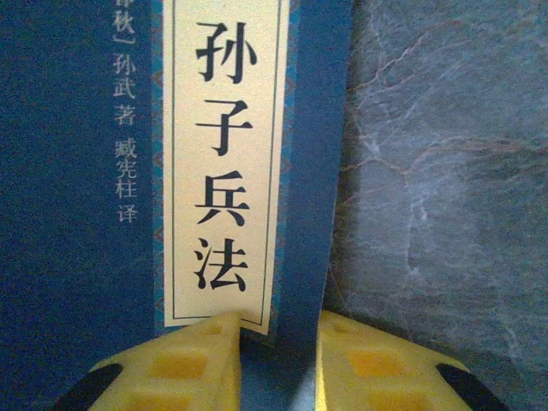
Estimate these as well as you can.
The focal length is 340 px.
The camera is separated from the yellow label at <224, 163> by 83 mm.
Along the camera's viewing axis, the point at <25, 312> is 98 mm out.
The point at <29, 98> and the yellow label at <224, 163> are 53 mm apart.
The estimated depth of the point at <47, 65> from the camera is 82 mm.
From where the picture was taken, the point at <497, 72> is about 67 mm away.
